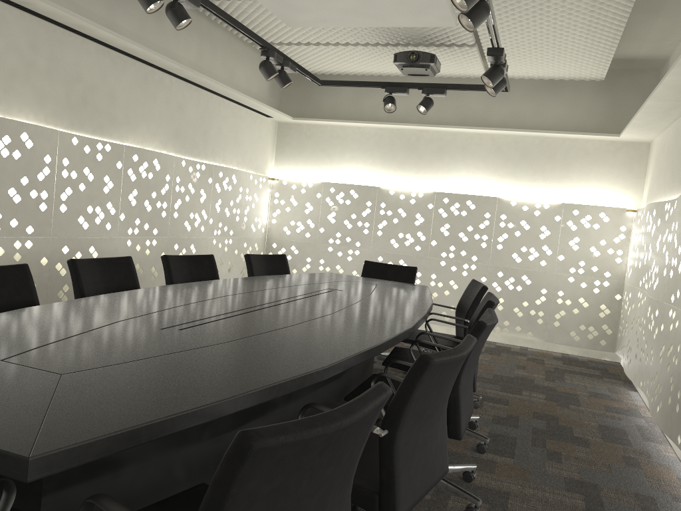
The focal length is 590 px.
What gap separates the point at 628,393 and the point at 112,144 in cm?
409

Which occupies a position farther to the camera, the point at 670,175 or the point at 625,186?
the point at 625,186

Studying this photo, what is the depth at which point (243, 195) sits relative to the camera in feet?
19.1

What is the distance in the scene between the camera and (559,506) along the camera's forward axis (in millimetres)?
2389

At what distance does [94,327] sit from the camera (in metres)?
1.81

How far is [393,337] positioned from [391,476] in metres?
0.71

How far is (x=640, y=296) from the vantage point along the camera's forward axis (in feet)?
14.9

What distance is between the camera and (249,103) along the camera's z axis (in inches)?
216

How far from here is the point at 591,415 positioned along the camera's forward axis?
369 cm

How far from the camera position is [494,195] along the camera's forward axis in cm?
577

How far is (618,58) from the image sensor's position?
200 inches

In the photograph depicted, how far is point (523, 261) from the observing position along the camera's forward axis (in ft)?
18.2

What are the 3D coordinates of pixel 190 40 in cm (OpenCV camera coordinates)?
(-122, -175, 480)

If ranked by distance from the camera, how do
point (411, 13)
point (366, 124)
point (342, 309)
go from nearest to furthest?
1. point (342, 309)
2. point (411, 13)
3. point (366, 124)

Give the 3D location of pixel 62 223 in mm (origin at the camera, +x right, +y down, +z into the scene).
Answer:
(-1731, -201, 3669)

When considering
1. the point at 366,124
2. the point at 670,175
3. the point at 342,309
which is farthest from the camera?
the point at 366,124

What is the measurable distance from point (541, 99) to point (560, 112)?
0.70ft

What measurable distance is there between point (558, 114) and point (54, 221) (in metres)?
4.42

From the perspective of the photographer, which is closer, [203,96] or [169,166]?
[169,166]

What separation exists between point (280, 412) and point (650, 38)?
4.21 metres

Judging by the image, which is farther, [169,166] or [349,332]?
[169,166]

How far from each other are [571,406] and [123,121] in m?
3.62

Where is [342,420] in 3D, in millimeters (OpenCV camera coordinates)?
(4, 274, 978)
